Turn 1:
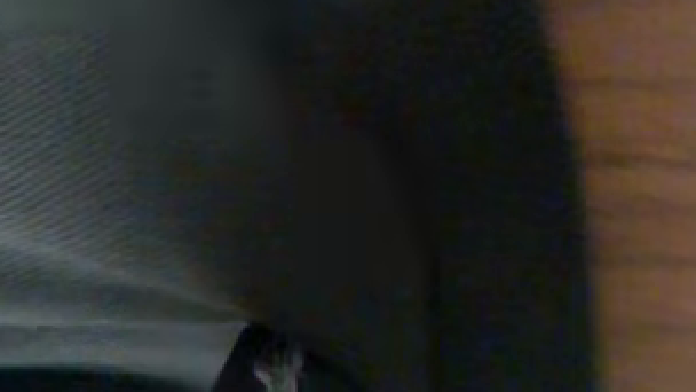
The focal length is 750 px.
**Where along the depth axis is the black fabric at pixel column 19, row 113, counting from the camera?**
Estimated at 9.9 cm.

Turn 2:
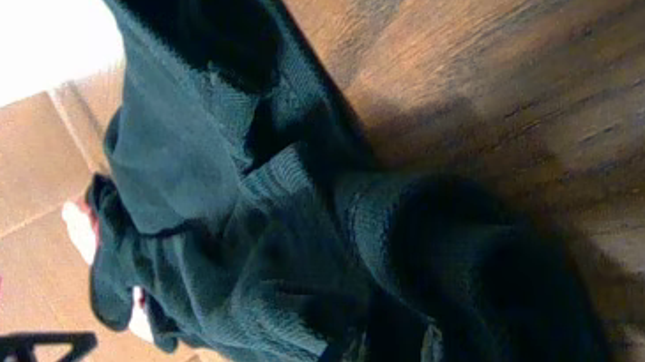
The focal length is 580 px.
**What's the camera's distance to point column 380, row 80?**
Maybe 10.3 cm.

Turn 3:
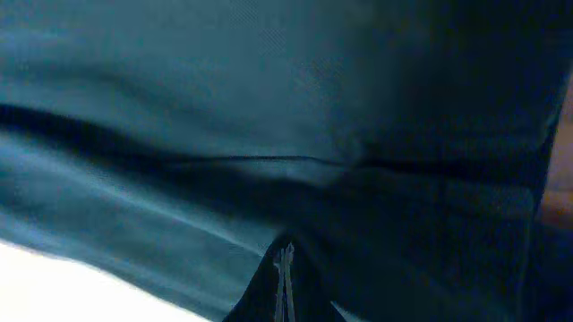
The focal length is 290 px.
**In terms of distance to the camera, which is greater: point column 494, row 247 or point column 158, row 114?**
The more distant is point column 158, row 114.

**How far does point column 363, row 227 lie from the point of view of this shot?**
10.9 cm or so.

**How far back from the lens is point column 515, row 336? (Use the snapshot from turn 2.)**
I'd estimate 8.5 cm.

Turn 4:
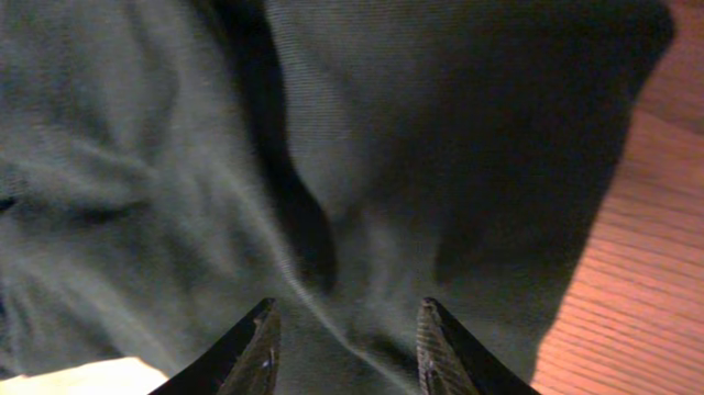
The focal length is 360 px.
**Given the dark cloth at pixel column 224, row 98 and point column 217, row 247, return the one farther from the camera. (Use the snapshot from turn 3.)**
Point column 217, row 247 is the more distant one.

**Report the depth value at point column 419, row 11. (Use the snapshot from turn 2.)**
The camera is 8.4 cm from point column 419, row 11.

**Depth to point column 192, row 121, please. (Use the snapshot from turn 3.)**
Around 11.9 cm.

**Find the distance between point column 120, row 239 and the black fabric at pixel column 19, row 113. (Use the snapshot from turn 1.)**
Estimated: 2.2 cm.

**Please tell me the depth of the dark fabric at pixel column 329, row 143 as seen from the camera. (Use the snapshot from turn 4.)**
It's 12.9 cm away.

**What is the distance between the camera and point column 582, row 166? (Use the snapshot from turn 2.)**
Depth: 7.1 cm.

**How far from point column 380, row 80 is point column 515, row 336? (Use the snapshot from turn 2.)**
approx 4.9 cm

